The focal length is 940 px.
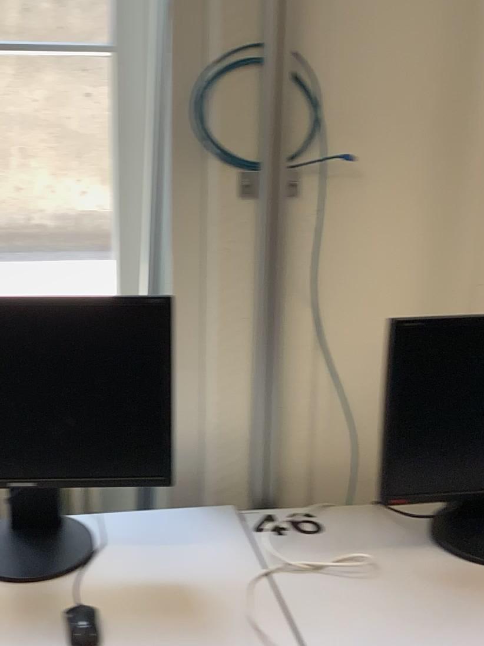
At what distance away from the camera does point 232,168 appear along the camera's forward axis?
195cm

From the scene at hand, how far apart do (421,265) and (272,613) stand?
2.85 feet

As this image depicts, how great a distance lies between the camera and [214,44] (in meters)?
1.88

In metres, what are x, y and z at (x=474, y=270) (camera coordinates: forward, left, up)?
(2.11, -0.51, 0.12)

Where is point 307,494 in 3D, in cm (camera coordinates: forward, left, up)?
(217, -15, -40)

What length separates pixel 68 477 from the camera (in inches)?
68.2

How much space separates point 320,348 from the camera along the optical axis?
2.10m

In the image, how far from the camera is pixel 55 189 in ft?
13.9

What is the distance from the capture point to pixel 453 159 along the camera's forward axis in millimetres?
2061

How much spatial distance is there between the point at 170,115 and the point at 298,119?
0.26 meters

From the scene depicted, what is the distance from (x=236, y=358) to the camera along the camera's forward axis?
2.05 m

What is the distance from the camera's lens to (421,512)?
2.03m

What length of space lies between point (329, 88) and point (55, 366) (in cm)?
82

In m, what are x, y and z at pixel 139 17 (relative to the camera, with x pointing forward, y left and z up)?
(2.31, 0.25, 0.75)

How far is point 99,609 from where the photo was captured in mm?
1625
